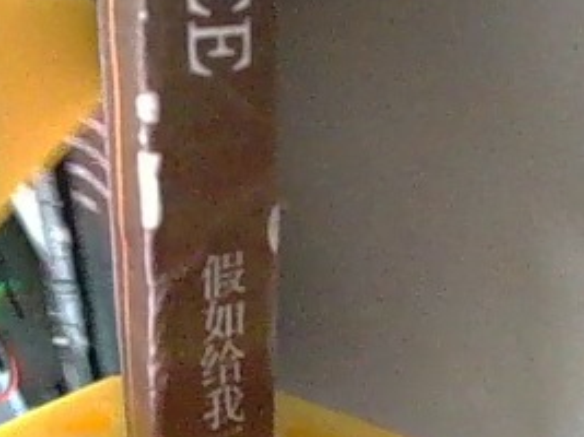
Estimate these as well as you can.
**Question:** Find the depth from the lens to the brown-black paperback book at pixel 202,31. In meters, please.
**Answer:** roughly 0.049 m

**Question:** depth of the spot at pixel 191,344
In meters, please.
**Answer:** roughly 0.056 m

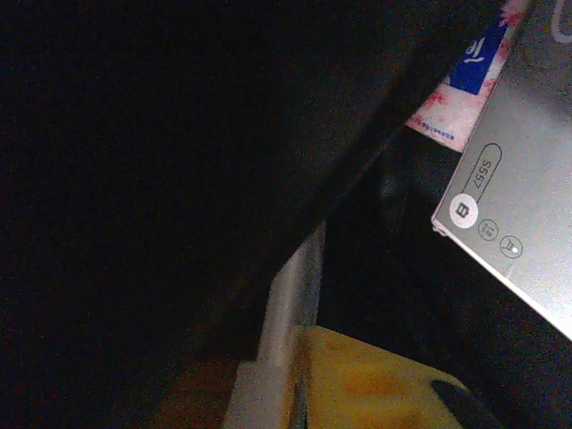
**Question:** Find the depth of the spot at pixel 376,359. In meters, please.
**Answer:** roughly 0.072 m

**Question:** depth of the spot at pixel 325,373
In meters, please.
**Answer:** roughly 0.066 m

